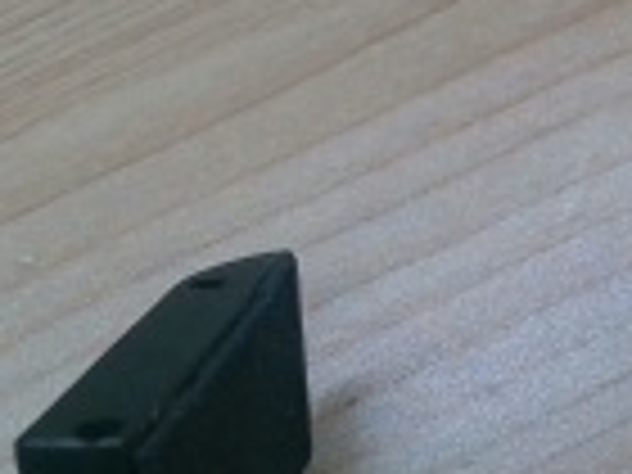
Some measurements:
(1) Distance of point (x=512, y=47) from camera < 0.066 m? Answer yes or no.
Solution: No.
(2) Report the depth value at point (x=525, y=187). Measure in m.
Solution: 0.119
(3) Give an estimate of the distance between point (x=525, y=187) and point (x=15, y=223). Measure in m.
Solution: 0.062
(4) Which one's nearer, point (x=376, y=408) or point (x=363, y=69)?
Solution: point (x=376, y=408)
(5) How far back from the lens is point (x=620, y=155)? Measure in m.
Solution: 0.119
